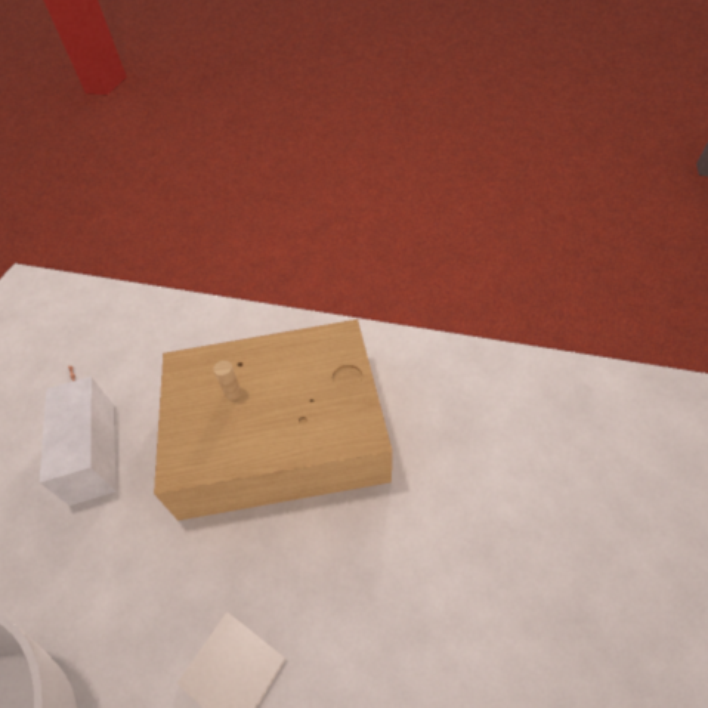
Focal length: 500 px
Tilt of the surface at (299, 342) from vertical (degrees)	90°
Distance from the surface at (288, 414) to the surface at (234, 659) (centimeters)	19.6 cm
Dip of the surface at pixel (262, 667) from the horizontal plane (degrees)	0°
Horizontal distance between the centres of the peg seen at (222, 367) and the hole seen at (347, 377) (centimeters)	10.9 cm
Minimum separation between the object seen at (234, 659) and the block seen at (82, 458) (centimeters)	16.7 cm
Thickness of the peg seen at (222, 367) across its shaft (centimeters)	1.6 cm
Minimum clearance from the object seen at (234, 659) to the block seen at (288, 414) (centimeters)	8.6 cm
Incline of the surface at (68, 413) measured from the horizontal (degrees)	0°
